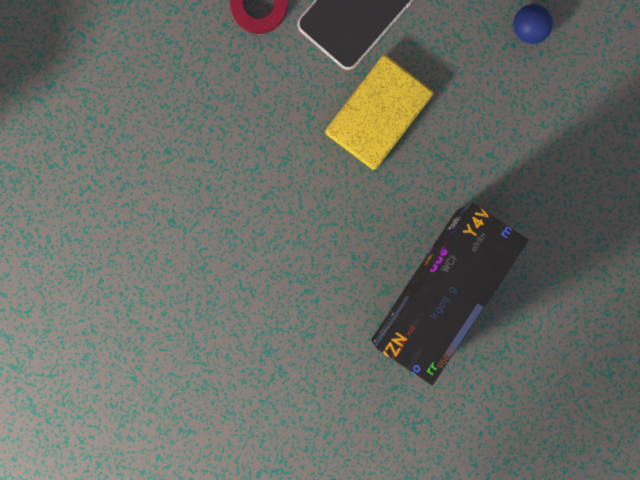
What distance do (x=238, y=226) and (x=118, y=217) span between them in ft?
0.401

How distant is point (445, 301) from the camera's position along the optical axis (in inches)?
59.53

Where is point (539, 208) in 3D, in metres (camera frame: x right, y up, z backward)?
(0.223, 0.032, -1.702)

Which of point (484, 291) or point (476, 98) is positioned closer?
point (484, 291)

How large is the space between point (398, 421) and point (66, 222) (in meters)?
0.393

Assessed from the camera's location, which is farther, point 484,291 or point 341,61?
point 341,61

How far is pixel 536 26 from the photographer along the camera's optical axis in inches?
65.55

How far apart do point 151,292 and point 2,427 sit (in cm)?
20.4

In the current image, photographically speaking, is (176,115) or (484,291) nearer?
(484,291)

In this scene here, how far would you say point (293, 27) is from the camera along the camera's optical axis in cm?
170.4

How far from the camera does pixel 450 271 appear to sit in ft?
4.962

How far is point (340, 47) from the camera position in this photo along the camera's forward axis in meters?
1.696

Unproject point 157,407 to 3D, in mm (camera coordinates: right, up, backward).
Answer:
(-165, -170, -1699)

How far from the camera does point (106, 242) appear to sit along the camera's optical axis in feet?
5.581

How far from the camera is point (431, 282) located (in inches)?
59.54

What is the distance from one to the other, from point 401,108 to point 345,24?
105 millimetres

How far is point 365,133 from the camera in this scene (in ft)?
5.499
